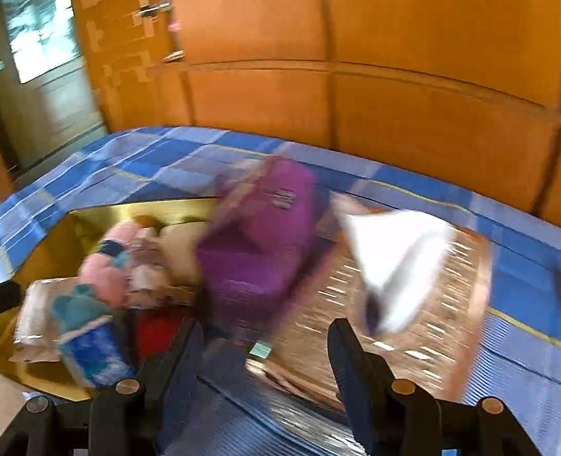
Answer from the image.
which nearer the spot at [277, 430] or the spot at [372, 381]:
the spot at [372, 381]
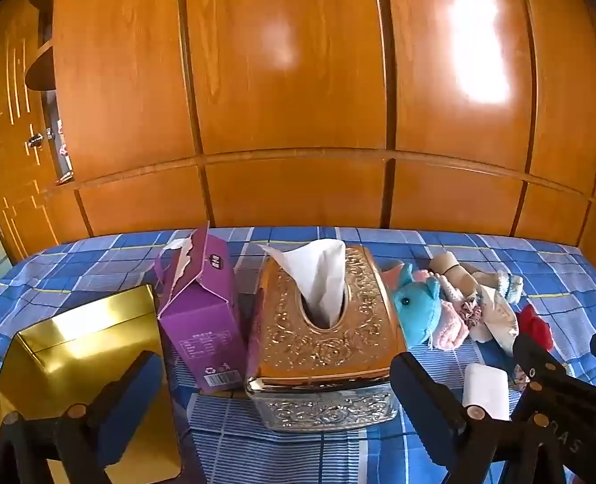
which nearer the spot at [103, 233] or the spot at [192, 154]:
the spot at [192, 154]
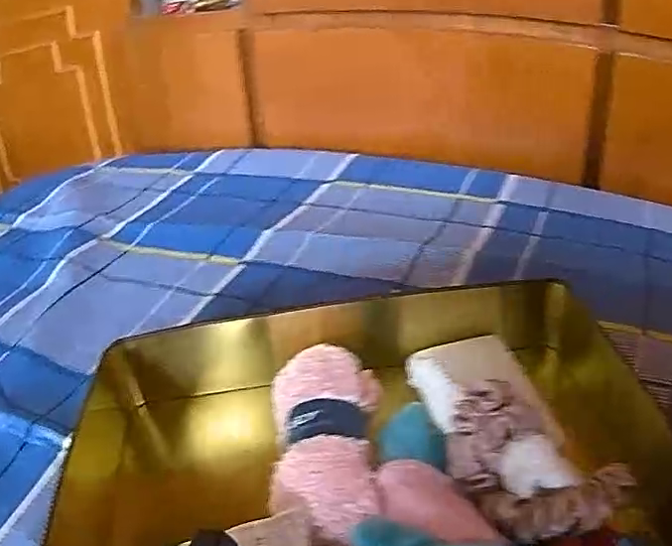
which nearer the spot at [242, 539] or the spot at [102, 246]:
the spot at [242, 539]
